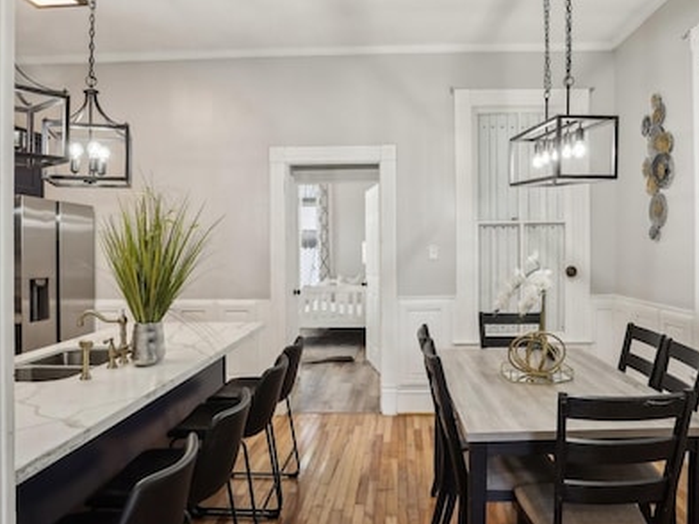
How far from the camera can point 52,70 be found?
4713 millimetres

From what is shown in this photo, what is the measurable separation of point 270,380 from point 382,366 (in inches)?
89.4

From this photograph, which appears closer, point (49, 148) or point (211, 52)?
point (49, 148)

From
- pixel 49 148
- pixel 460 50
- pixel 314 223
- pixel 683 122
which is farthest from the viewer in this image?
pixel 314 223

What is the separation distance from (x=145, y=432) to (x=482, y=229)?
2.94m

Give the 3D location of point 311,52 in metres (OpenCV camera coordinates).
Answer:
(-0.30, -1.69, 4.44)

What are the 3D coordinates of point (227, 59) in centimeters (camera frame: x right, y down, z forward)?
(-99, -165, 454)

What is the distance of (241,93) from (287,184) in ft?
2.71

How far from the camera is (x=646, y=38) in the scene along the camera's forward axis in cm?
364

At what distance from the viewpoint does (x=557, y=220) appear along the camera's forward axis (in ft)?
14.2

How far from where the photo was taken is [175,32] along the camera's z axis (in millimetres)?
4155

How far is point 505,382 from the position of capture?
2.37 meters

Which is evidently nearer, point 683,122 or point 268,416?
point 268,416

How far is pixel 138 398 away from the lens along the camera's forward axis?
1.89m

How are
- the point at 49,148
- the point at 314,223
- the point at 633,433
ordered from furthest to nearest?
the point at 314,223 → the point at 49,148 → the point at 633,433

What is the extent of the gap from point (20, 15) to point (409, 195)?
297cm

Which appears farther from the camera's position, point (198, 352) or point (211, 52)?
point (211, 52)

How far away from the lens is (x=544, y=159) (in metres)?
2.73

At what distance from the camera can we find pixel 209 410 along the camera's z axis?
268 cm

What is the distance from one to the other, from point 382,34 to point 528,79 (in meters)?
1.21

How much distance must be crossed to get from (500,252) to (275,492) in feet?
8.17

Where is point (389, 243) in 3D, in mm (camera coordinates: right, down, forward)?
(329, -152, 4400)

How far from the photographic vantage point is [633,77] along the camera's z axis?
3.83 metres
